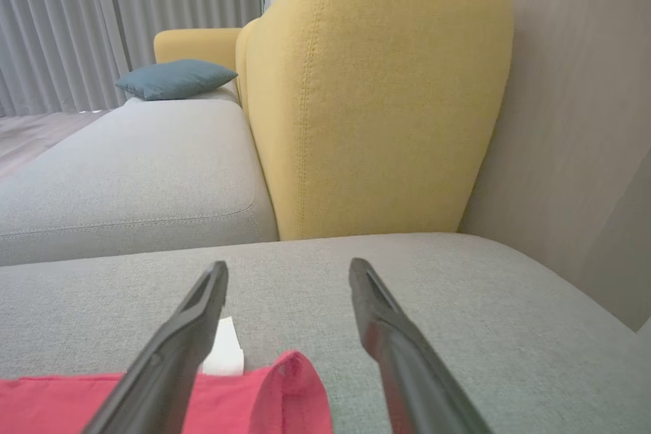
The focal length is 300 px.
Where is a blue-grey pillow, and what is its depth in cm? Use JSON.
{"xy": [181, 78], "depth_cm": 140.8}
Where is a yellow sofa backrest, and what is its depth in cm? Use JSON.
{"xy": [372, 77], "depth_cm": 35.6}
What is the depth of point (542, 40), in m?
0.364
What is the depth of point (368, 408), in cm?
18.3
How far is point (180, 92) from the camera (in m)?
1.383
